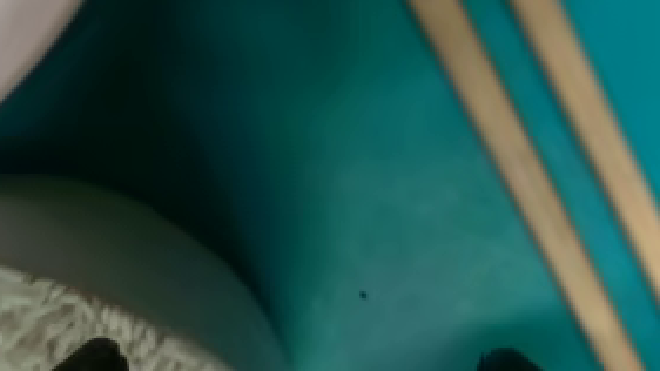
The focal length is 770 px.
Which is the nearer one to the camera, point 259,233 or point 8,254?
point 8,254

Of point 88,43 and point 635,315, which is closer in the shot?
point 88,43

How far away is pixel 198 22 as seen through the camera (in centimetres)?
11.9

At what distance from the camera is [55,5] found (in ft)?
0.37

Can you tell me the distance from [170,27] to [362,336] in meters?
0.07

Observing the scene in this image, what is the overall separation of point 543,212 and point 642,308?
0.095ft

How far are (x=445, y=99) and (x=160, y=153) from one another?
0.05m

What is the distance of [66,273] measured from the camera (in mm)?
101

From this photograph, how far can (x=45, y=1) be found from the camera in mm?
112

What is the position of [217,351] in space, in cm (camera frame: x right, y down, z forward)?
(-1.5, 2.2, 10.5)

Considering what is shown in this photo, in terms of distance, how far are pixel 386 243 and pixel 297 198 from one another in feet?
0.06

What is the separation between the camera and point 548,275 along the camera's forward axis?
0.451 feet

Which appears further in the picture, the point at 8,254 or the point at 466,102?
the point at 466,102

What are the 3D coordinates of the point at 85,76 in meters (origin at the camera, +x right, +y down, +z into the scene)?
(-0.040, -0.018, 0.121)

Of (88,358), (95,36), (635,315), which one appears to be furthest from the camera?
(635,315)

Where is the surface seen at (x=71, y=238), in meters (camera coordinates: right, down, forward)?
(-0.037, 0.007, 0.109)

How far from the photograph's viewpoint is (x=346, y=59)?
12.2 cm

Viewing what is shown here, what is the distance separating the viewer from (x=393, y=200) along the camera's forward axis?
0.13 metres

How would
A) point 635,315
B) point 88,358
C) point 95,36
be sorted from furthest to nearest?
point 635,315
point 95,36
point 88,358

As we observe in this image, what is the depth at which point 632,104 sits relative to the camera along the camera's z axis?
125mm

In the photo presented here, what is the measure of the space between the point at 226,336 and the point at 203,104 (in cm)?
3.8

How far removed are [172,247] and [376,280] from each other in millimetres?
37

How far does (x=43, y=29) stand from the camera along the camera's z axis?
11.3 centimetres
